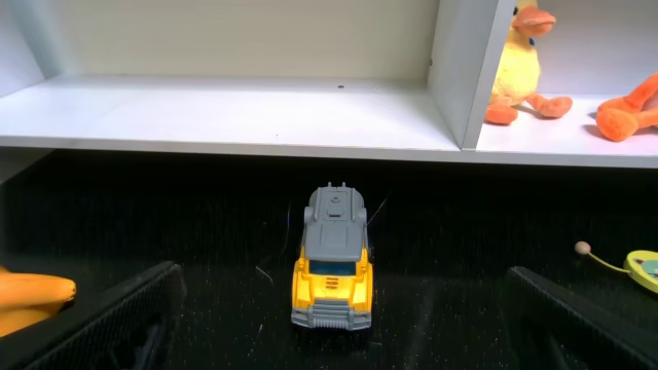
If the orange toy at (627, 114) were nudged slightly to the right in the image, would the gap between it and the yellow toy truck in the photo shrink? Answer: no
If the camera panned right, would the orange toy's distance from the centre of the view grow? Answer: no
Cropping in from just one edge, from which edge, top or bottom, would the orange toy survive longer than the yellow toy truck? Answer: bottom
